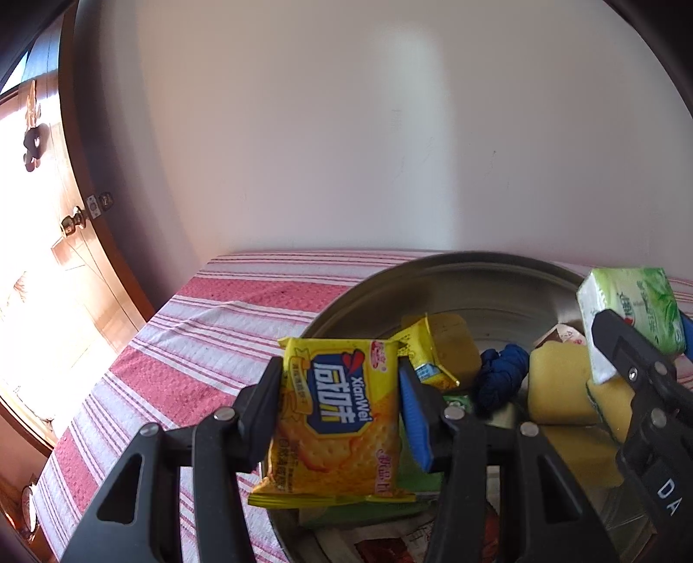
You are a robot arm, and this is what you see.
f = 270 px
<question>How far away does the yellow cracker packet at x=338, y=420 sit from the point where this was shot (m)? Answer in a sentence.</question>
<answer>It's about 0.089 meters away.</answer>
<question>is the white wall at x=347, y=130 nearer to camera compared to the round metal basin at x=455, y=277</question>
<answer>no</answer>
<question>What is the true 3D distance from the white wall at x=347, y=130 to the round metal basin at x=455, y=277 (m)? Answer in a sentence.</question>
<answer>That's roughly 0.219 meters.</answer>
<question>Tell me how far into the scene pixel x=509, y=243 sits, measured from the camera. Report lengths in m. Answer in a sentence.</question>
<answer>That's 0.295 meters.</answer>
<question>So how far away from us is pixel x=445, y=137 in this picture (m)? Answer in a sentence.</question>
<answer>I'd estimate 0.248 meters.</answer>
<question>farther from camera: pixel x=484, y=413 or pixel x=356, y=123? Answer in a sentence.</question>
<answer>Pixel x=356, y=123, it's more distant.</answer>
